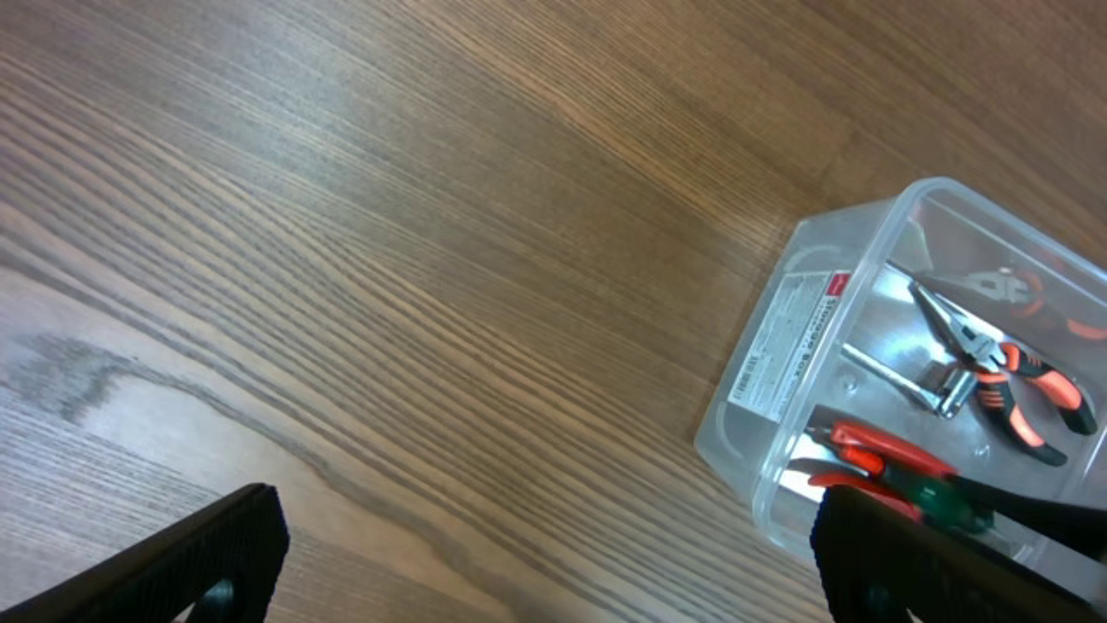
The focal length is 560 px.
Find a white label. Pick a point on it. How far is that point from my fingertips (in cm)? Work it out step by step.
Where the fingertips would meet: at (548, 511), depth ≈ 9.5 cm
White label: at (808, 291), depth ≈ 28.8 cm
Forward = object depth - fingertip depth = 28.8 - 9.5 = 19.3 cm
Right of the fingertips ≈ 13.2 cm
Down from the fingertips ≈ -4.5 cm
Straight-line distance = √(forward² + right² + down²) = √(19.3² + 13.2² + (-4.5)²) = 23.8 cm
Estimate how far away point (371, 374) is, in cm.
31.0
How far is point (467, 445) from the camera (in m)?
0.323
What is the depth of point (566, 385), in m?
0.329
